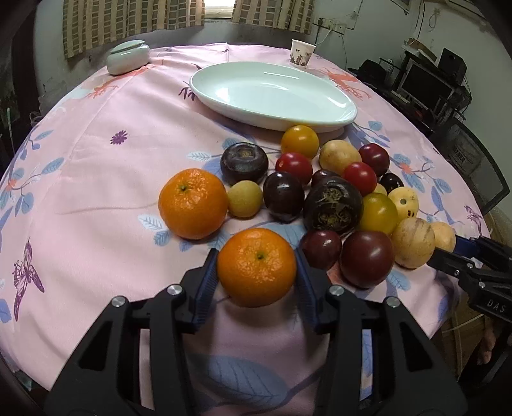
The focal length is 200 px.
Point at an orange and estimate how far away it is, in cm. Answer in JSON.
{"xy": [192, 201], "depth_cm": 10.8}
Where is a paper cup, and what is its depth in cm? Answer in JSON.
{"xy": [301, 52], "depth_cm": 42.4}
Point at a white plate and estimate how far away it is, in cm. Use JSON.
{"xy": [267, 96], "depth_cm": 27.6}
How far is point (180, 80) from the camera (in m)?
0.29
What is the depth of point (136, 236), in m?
0.12
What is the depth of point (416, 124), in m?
0.72
